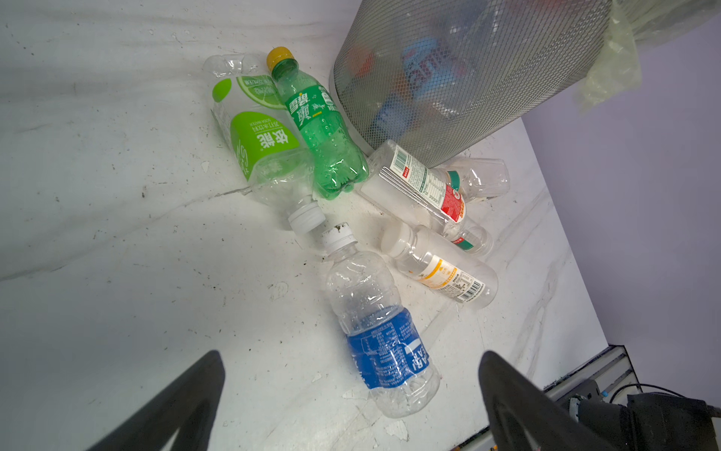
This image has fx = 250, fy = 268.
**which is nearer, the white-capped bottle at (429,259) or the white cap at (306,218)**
The white cap.

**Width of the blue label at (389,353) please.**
59 millimetres.

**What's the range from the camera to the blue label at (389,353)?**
209 millimetres.

